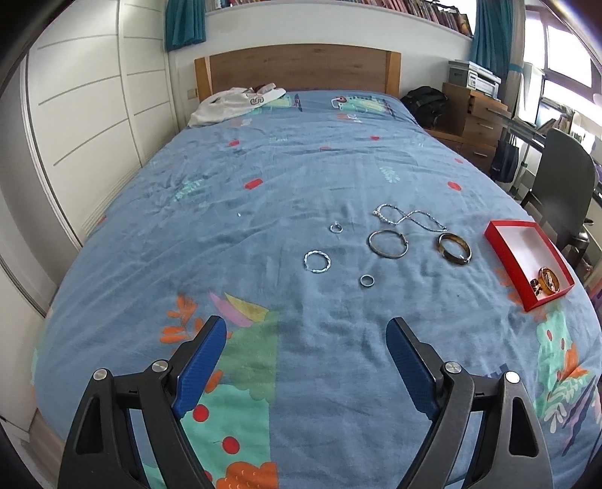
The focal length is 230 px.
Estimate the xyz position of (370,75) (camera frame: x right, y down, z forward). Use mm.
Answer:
(484, -1358, 1297)

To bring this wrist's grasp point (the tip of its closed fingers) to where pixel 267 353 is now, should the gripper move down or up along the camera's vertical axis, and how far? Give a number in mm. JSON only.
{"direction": "down", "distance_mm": 80}

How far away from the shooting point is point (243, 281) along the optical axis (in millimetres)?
325

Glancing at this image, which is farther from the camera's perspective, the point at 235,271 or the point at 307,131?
the point at 307,131

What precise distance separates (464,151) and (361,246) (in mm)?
1771

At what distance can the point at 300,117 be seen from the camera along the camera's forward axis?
1007mm

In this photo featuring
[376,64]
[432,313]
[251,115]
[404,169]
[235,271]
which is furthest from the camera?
[376,64]

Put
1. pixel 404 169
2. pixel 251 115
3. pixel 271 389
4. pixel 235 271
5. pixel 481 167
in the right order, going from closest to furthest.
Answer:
pixel 271 389 < pixel 235 271 < pixel 404 169 < pixel 251 115 < pixel 481 167

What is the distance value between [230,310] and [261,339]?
6.0 cm

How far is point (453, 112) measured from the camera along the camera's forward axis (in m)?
1.310

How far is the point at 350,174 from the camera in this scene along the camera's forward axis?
0.552 m

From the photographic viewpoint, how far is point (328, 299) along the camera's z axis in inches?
12.12

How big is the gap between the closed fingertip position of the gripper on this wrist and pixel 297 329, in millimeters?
158

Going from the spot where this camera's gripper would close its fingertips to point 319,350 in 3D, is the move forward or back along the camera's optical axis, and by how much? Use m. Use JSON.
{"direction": "forward", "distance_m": 0.130}

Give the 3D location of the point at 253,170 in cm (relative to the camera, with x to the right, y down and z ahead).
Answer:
(-13.9, -22.7, 57.3)

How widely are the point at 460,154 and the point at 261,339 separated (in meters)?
1.972

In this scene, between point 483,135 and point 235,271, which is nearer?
point 235,271

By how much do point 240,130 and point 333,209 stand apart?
2.406 feet

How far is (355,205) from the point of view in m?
0.447

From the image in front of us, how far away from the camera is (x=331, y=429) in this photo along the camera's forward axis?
0.637 feet

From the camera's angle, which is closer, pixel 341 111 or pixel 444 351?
pixel 444 351

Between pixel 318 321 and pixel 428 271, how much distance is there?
19.3 centimetres

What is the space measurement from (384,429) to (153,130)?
6.026 feet

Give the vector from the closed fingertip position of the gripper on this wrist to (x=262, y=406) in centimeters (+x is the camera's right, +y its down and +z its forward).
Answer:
(-4.8, 13.0, 8.3)

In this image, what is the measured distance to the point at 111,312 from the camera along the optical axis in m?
0.284

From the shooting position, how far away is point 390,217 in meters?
0.422

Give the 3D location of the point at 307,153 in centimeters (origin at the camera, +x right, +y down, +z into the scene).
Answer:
(0.6, -30.8, 64.6)
